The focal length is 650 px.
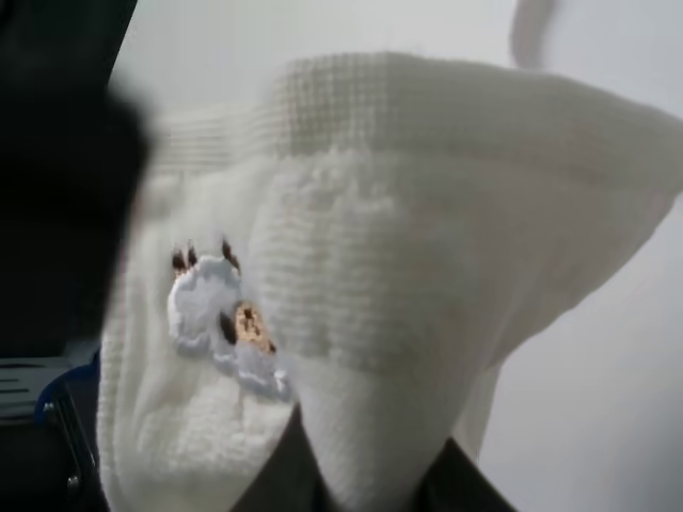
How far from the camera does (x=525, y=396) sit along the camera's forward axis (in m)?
0.295

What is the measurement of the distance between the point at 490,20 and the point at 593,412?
0.178 meters

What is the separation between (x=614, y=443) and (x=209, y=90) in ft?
1.142

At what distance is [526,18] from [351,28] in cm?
10.6

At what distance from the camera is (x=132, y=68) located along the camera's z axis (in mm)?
558

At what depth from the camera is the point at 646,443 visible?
258 mm

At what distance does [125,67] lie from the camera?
569 mm

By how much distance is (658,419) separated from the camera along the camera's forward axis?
0.839 feet

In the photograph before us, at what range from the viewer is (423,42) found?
1.066ft

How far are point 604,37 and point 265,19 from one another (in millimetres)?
227

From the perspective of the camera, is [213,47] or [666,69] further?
[213,47]

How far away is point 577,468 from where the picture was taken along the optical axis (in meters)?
0.276

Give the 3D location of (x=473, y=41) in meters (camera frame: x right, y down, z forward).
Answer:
(0.060, -0.100, 0.303)

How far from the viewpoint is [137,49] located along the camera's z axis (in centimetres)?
55.2

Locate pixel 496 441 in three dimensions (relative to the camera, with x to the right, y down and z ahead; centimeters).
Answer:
(7.1, 8.5, 30.4)

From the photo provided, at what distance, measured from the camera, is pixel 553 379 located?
287 millimetres

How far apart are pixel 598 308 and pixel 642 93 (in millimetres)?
89

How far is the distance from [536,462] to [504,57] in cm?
18.0

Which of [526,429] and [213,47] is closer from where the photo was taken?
[526,429]

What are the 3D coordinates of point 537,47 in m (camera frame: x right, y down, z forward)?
(0.085, -0.093, 0.289)
